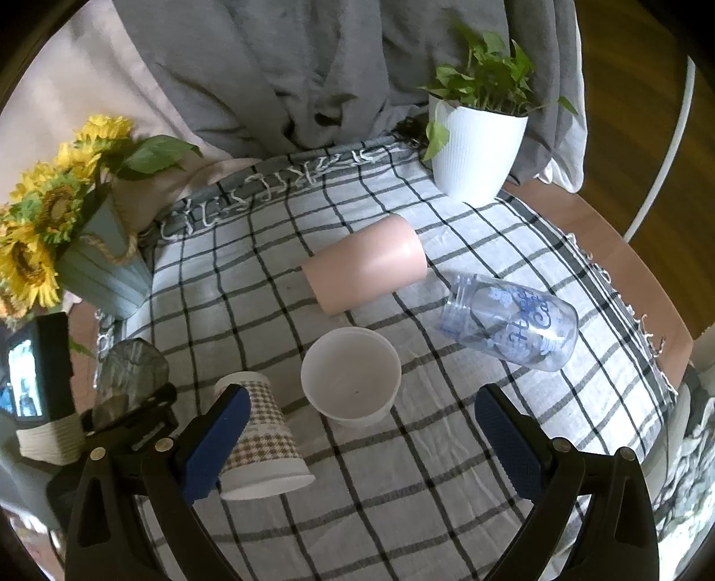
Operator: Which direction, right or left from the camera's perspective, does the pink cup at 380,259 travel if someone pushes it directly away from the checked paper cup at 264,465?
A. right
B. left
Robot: A
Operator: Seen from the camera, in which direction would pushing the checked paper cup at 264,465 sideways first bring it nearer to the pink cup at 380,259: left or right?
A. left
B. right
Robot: B
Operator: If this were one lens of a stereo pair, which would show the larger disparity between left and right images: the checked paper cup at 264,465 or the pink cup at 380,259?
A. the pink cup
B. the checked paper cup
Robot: B
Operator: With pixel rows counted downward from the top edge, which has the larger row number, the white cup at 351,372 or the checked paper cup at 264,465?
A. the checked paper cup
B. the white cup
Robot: A
